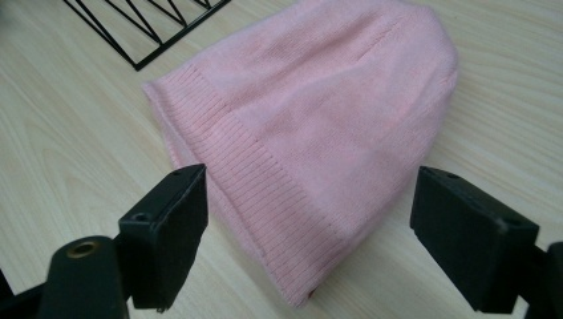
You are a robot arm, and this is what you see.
1. What's the distance from my viewpoint to the hat located at (x=319, y=113) (mm)?
196 mm.
2. What's the camera's distance to the spot at (x=349, y=274) (mm)?
172 mm.
3. which of the spot at (x=79, y=170) and the spot at (x=486, y=227) does the camera see from farther away
The spot at (x=79, y=170).
4. Is the spot at (x=268, y=60) farther from the camera than the spot at (x=402, y=170), or is it the other way around?
The spot at (x=268, y=60).
5. So is the spot at (x=43, y=266) further from the camera than 90 mm, would you say? Return a boolean.
True
